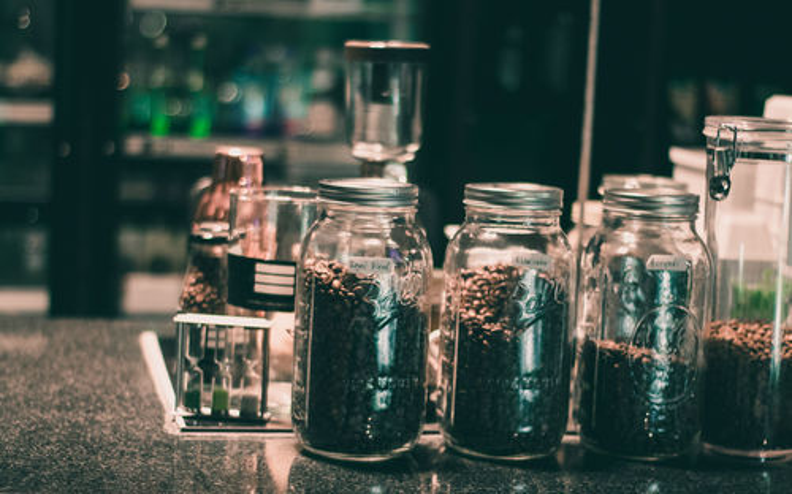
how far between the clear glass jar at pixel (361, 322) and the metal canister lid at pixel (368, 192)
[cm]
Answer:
Roughly 11.2 centimeters
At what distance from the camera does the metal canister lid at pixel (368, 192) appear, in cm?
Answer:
Roughly 143.6 centimeters
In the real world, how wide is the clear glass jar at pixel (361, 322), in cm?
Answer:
Roughly 11.2 centimeters
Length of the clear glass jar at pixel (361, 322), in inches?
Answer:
Roughly 9.5 inches
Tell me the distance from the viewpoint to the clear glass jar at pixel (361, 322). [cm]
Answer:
Roughly 142.4 centimeters
